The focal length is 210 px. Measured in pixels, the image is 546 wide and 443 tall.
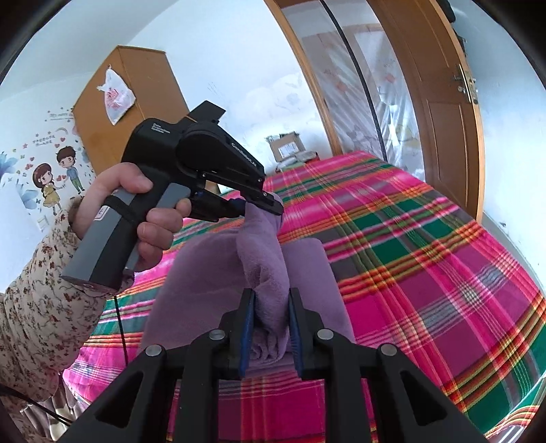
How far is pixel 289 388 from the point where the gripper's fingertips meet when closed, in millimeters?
80

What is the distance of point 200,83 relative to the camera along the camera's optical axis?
4.150ft

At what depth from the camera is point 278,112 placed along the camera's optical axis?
132.7 cm

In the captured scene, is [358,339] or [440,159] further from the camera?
[440,159]

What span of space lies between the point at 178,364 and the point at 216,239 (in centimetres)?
20.1

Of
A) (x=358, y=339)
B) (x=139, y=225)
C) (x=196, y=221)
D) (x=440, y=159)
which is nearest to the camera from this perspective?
(x=139, y=225)

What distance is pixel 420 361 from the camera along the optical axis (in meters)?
0.10

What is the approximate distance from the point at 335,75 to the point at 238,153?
174.9 centimetres

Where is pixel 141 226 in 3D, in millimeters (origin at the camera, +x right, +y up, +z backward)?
(-91, 9, -127)

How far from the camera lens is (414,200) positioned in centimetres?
27.2

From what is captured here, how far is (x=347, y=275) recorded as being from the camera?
21.4cm

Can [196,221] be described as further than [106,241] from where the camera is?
Yes

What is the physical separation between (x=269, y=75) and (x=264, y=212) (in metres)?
1.47

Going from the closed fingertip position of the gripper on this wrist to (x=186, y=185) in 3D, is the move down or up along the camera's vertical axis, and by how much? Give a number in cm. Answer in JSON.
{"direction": "up", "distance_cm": 8.4}

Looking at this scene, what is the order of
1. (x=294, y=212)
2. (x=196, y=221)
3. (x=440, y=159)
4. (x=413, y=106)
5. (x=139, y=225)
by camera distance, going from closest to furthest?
(x=139, y=225)
(x=294, y=212)
(x=196, y=221)
(x=440, y=159)
(x=413, y=106)

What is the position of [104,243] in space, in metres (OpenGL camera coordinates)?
(-0.108, -0.003, -0.104)

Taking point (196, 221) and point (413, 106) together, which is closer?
point (196, 221)

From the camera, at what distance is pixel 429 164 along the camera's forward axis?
1295 millimetres

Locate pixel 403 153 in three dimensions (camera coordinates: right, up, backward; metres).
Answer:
(1.178, 0.764, -1.487)

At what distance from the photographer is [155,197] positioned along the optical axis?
0.14 meters

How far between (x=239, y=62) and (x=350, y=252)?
1.63 meters

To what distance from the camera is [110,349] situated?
23.6 cm

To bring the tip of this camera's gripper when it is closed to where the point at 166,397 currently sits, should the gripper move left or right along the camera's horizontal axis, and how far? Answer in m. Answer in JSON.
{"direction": "left", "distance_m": 0.039}

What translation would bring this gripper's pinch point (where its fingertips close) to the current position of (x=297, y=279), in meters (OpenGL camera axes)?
(0.024, -0.004, -0.071)

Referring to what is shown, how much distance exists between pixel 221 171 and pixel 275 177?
0.51 meters

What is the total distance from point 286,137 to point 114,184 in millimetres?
1395

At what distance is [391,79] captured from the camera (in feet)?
3.75
